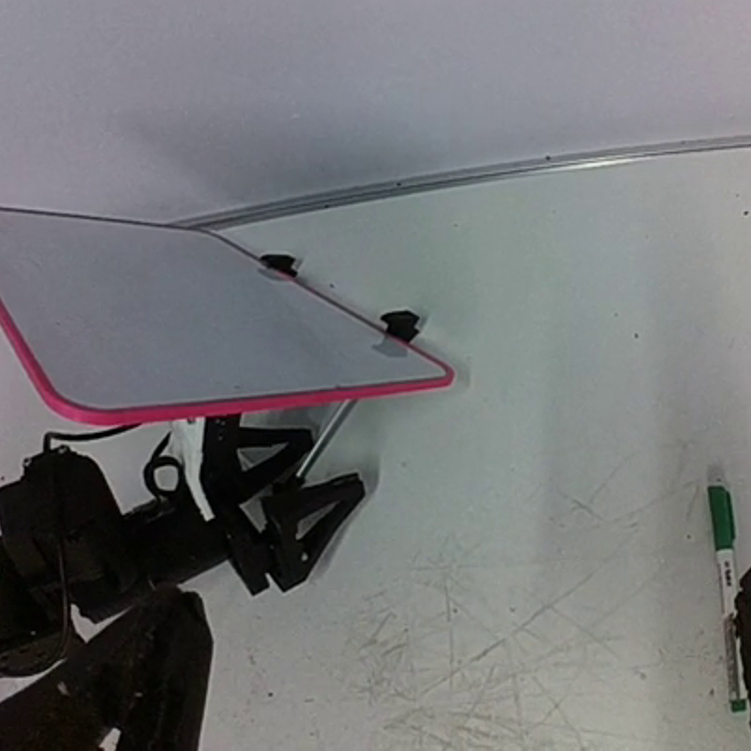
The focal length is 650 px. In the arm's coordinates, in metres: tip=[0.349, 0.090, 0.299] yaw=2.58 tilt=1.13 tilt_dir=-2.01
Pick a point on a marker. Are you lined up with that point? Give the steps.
Marker: at (718, 497)
Spot straight below the gripper: (607, 693)
Gap right in the picture: about 0.081 m
Gap up in the picture: about 0.113 m
Picture right, in the arm's axes = (cos(yaw), sin(yaw)) = (cos(2.58), sin(2.58)) = (-0.846, 0.533)
Picture up, in the arm's axes = (-sin(yaw), cos(yaw)) = (-0.533, -0.846)
Move = gap right * picture right + gap up * picture up = 0.081 * (-0.846, 0.533) + 0.113 * (-0.533, -0.846) = (-0.129, -0.052) m
New position = tip + move = (0.349, 0.090) + (-0.129, -0.052) = (0.220, 0.038) m
Length of the move = sqrt((-0.129)^2 + (-0.052)^2) = 0.139 m
Lined up (within 0.02 m)? 0.139 >= 0.02, so no
